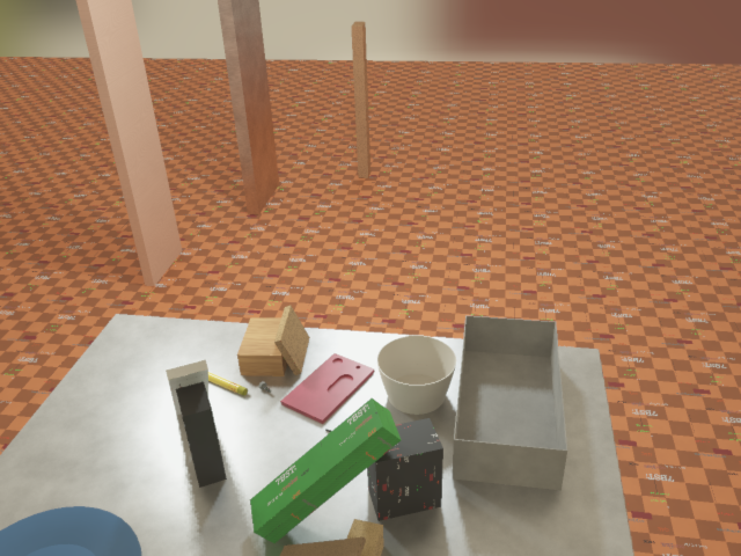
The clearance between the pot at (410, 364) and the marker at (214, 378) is 241 mm.
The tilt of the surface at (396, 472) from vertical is 0 degrees.
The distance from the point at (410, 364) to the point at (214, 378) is 356 mm.
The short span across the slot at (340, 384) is 27 mm.
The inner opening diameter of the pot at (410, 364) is 133 mm.
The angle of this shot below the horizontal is 32 degrees.
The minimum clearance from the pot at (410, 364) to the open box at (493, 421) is 8 mm.
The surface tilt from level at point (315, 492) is 90 degrees.
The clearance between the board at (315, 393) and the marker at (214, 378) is 69 mm.
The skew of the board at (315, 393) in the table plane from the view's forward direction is 35 degrees.
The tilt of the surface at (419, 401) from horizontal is 77 degrees.
